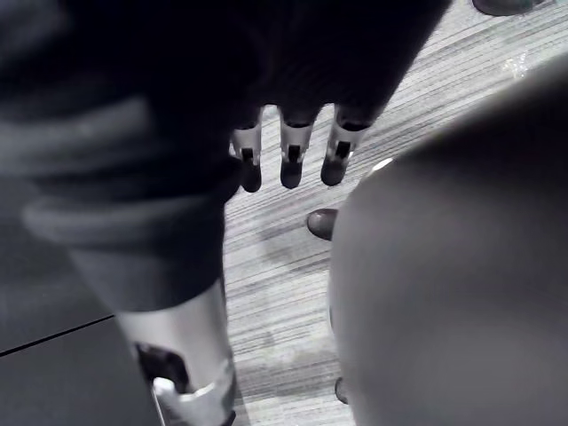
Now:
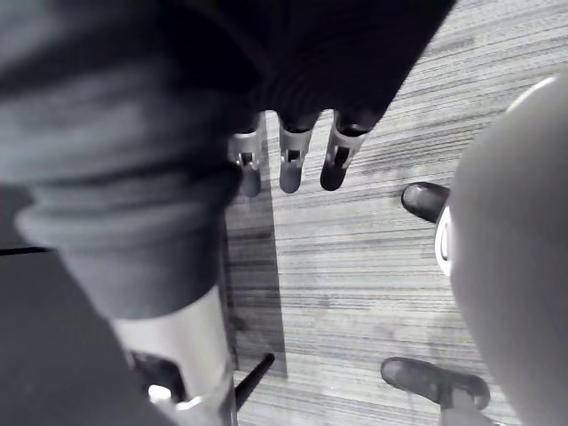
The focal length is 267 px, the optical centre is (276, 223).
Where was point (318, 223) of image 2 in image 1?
[245, 264]
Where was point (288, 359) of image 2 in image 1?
[249, 410]
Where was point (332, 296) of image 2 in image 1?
[274, 332]
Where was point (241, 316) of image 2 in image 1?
hidden
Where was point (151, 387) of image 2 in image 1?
on the gripper
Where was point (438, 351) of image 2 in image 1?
hidden
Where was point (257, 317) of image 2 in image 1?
hidden
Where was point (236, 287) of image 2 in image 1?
hidden
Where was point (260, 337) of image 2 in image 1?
hidden
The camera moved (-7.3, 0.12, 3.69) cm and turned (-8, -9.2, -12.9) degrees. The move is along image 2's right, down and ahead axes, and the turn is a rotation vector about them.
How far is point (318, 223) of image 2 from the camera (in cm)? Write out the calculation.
Same point in image 1: (245, 264)
Lens distortion: small
Without the rotation = (245, 264) rotated by (8, 9.2, 12.9) degrees = (284, 223)
Disparity in x = 284 - 318 = -34 px
Pixels from centre = 284 - 276 = 8 px
Depth = (focal length · move right - pixels from centre · move ahead) / disparity = (267 · (-7.3) - 8 · 3.69) / (-34) = (-1949.1 - 29.52) / (-34) = -1978.62 / (-34) = 58.2 cm
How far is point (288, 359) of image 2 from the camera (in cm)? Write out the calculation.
Same point in image 1: (249, 410)
Lens distortion: small
Without the rotation = (249, 410) rotated by (8, 9.2, 12.9) degrees = (259, 352)
Disparity in x = 259 - 288 = -29 px
Pixels from centre = 259 - 276 = -17 px
Depth = (focal length · move right - pixels from centre · move ahead) / disparity = (267 · (-7.3) - (-17) · 3.69) / (-29) = (-1949.1 - (-62.73)) / (-29) = -1886.37 / (-29) = 65.0 cm
